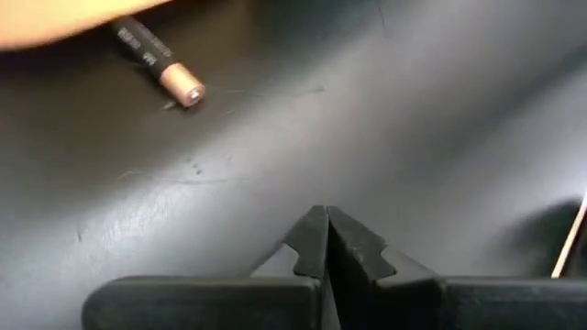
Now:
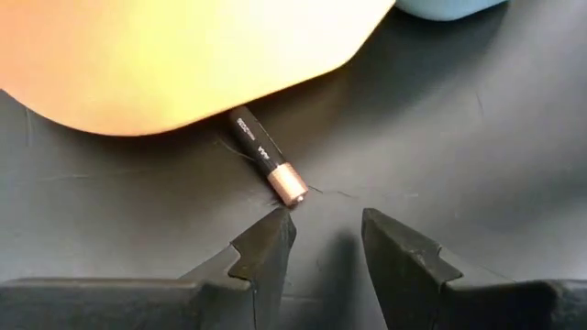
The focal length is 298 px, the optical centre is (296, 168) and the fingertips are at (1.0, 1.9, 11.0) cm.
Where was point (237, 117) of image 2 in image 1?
[120, 27]
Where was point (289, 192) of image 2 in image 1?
[181, 89]
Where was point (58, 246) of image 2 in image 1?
out of view
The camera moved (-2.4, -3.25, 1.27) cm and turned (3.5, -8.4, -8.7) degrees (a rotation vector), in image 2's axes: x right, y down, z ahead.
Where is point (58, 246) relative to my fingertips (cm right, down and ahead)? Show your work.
Match in image 1: out of view, so can't triangulate
Depth by eye ≈ 9.6 cm
Right of the camera = (x - centre x) * depth / focal length = (58 - 296) * 9.6 / 298 = -7.7 cm
Down from the camera = (y - centre y) * depth / focal length = (246 - 168) * 9.6 / 298 = 2.5 cm
From the fingertips = (right, down, depth) - fingertips = (-7.7, 2.5, 9.6) - (1.0, 1.9, 11.0) = (-8.7, 0.6, -1.4) cm
Is that point where the fingertips would close? no
